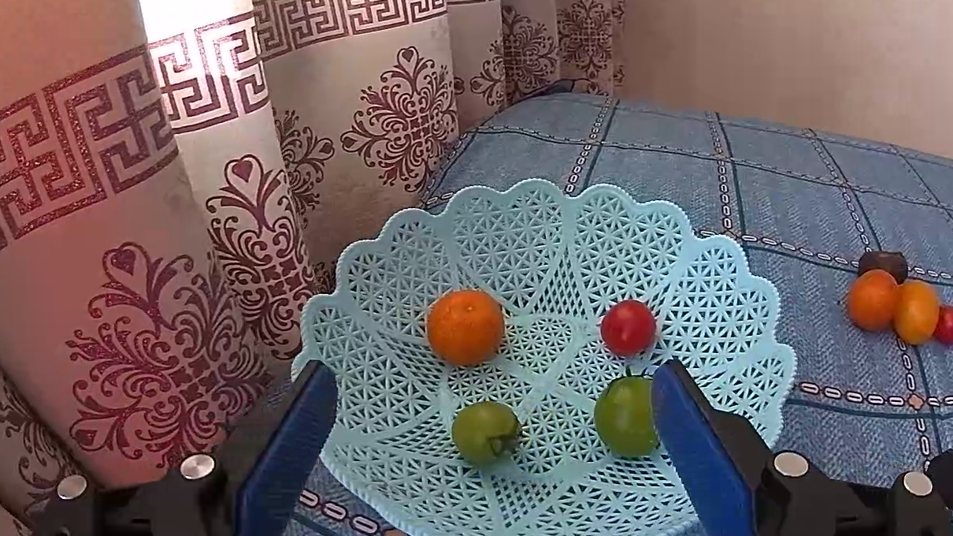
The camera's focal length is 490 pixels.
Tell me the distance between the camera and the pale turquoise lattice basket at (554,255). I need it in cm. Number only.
28.4
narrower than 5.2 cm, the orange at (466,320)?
Yes.
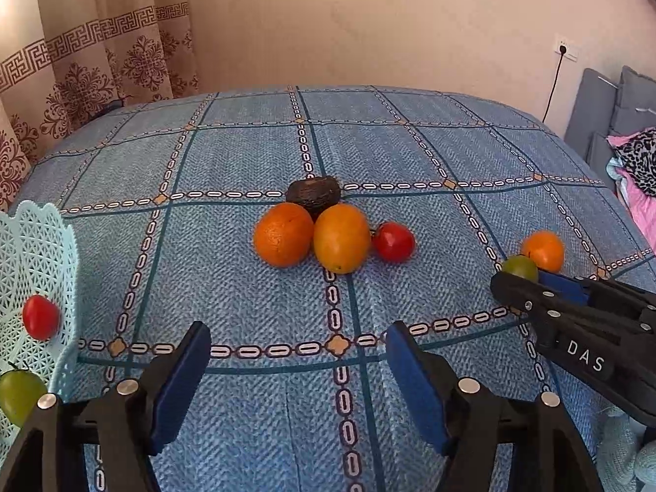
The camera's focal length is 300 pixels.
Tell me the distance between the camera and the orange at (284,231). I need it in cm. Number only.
16.9
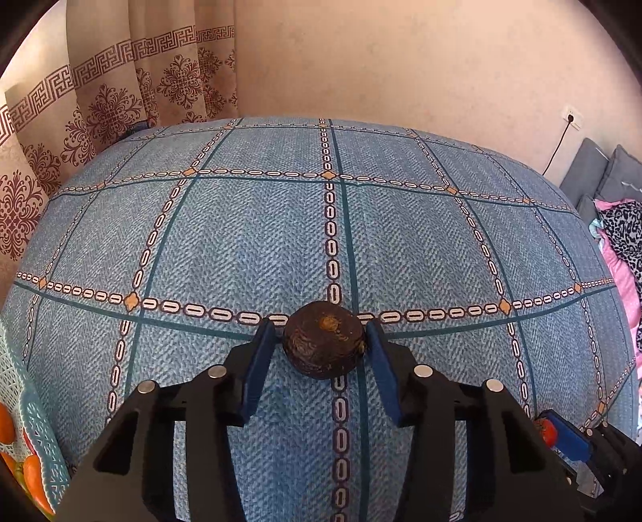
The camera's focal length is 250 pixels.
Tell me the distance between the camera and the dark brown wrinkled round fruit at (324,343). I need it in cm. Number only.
10.2
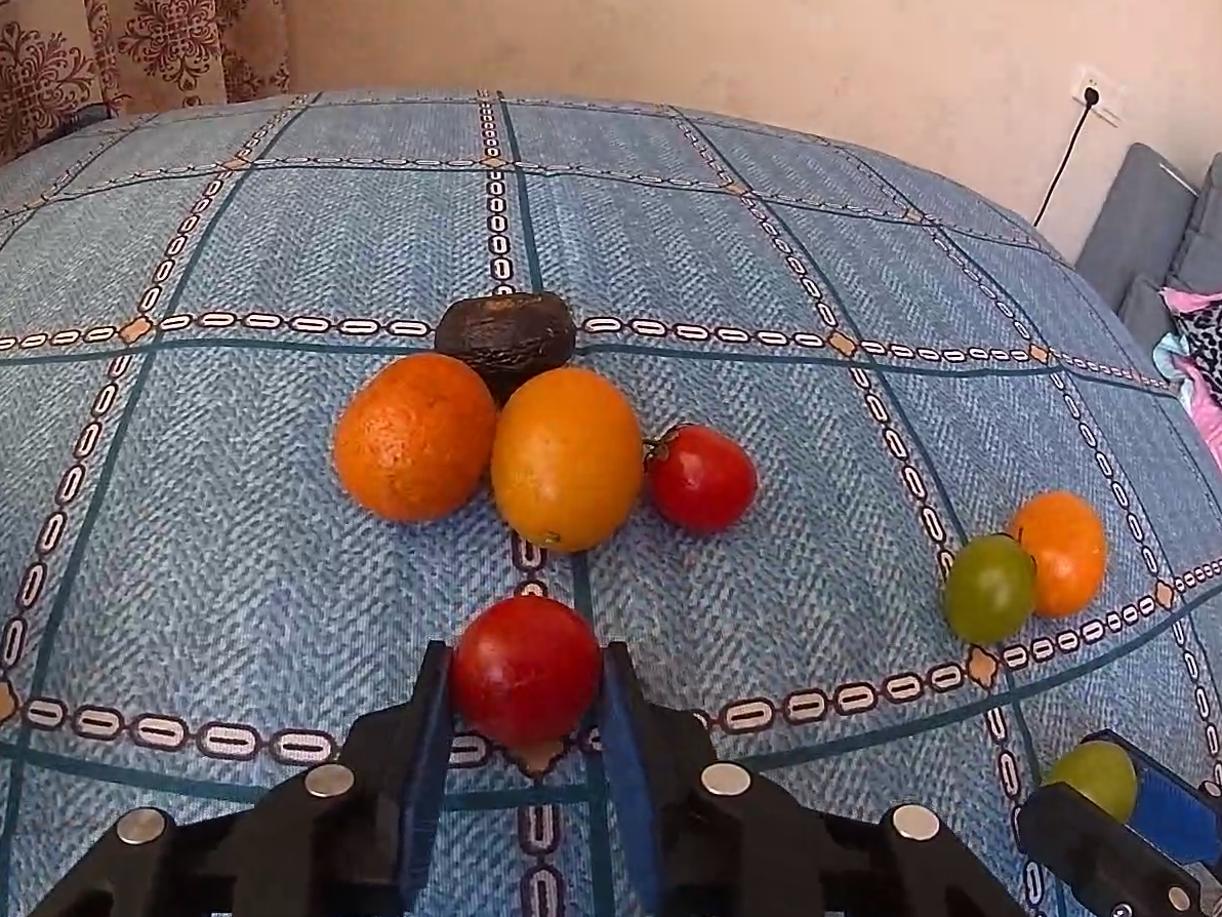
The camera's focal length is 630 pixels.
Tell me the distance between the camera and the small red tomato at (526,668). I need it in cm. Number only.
10.7
